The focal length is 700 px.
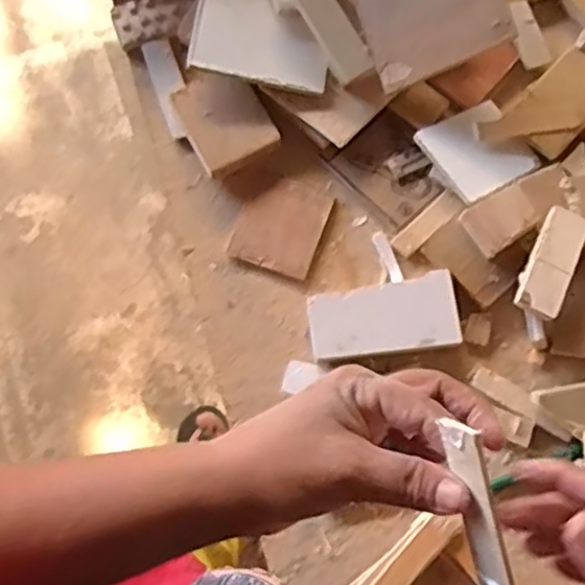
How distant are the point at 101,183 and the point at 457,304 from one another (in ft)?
3.67

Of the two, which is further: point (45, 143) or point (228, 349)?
point (45, 143)

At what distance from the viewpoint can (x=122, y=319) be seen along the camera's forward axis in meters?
1.37

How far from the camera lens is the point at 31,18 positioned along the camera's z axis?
1560mm

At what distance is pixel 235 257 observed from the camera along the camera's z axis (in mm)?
517

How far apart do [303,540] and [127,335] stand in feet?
3.13

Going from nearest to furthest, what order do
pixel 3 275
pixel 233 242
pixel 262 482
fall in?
pixel 262 482 < pixel 233 242 < pixel 3 275

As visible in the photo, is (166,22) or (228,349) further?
(166,22)

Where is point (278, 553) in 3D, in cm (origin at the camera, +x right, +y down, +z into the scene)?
(-0.9, 17.2, 46.2)

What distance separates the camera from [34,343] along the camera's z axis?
1.37 meters

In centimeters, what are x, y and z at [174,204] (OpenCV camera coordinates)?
(-9.0, -6.8, 54.1)

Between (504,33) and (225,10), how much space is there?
0.21 metres

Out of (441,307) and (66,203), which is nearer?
(441,307)

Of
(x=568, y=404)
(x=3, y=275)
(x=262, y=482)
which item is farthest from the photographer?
(x=3, y=275)

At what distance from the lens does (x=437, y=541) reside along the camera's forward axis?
432 mm

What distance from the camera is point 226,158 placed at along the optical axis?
523 millimetres

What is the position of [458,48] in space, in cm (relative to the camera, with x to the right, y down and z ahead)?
(11.8, -17.4, 50.0)

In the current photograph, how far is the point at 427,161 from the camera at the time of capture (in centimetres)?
52.8

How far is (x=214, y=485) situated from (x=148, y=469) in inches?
1.36

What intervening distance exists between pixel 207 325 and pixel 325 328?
0.09 m

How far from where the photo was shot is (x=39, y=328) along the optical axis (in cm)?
137.4

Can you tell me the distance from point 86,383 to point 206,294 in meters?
0.92

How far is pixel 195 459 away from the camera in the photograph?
1.090 feet
